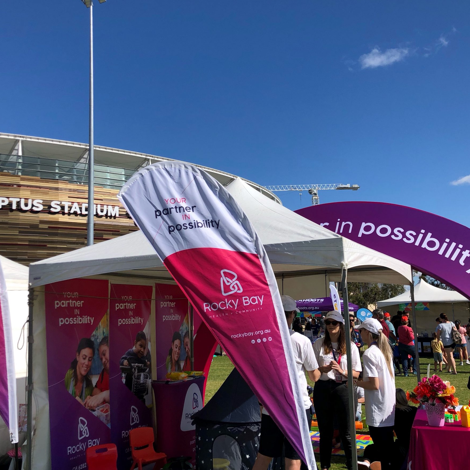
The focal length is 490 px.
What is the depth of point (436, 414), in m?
4.176
